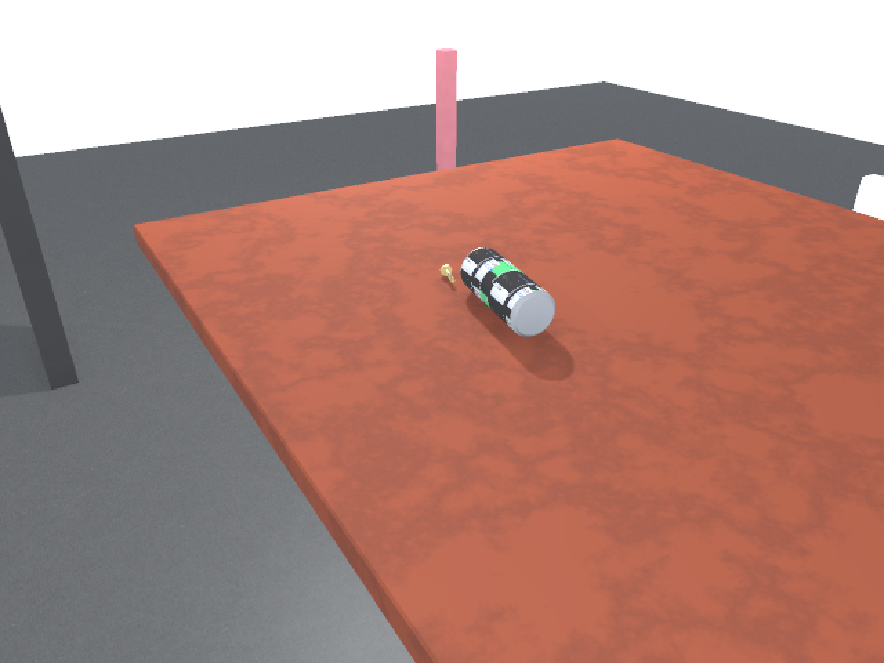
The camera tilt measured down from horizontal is 29°.
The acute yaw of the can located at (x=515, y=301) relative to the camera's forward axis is 23°.
